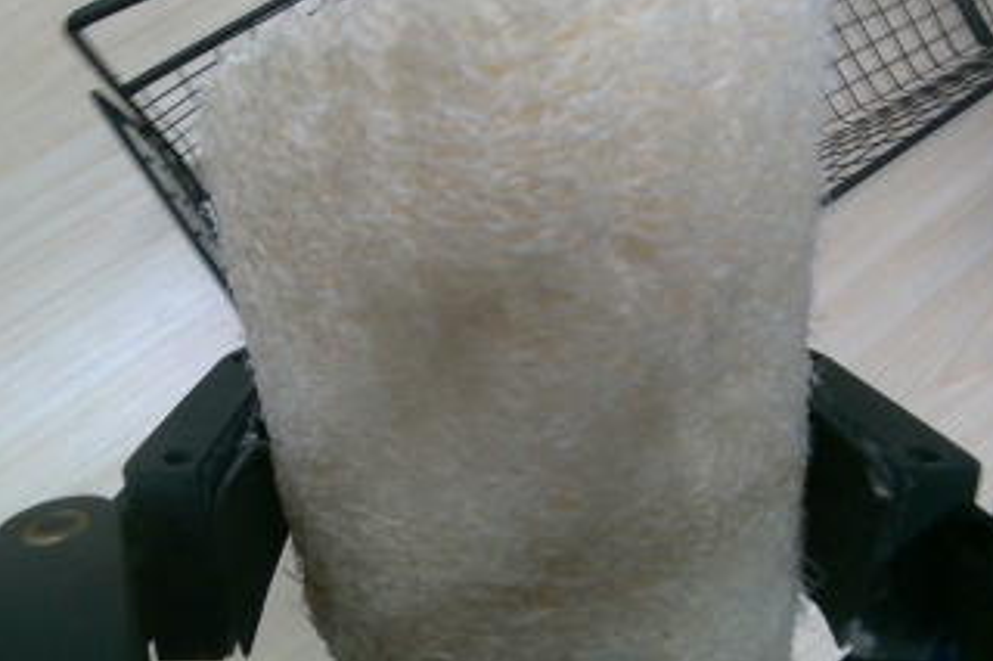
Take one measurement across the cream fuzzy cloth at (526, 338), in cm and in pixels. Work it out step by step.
Real span ≈ 5.3 cm
Edge pixels: (249, 338), (805, 338)
Span in the image = 805 − 249 = 556 px
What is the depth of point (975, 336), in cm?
32.6
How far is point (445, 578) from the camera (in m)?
0.064
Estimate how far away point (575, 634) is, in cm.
6.5
